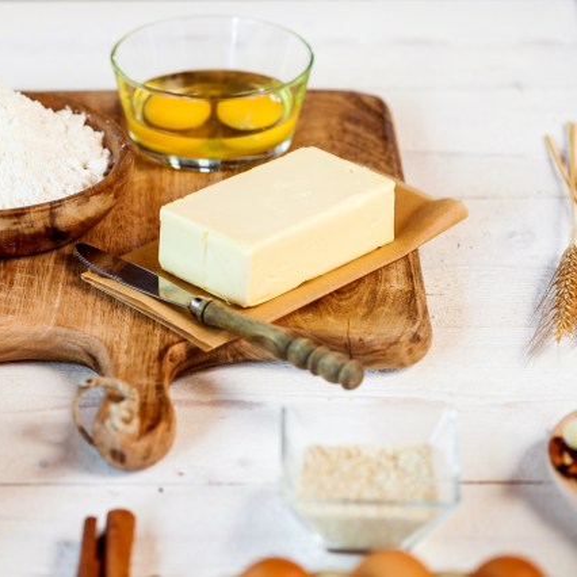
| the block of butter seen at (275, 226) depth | 35.3in. |
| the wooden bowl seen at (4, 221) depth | 36.4in. |
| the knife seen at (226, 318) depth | 34.2in. |
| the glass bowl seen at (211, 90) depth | 43.0in. |
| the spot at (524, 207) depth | 40.9in. |
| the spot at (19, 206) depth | 36.9in. |
